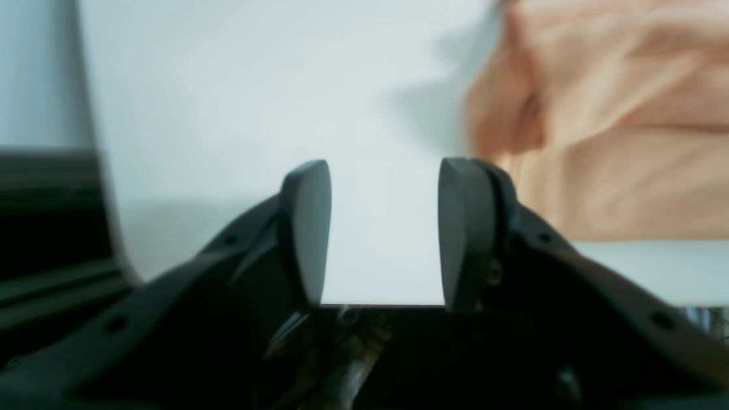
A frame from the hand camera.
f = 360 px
[request] Depth of pixel column 498, row 98 from the viewer?
[reply] 19.6 cm
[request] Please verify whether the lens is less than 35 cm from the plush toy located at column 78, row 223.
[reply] I can't find the plush toy in this picture.
[request] I want to know how far the peach T-shirt located at column 656, row 108 is from the camera.
[reply] 17.4 cm
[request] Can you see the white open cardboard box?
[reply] no
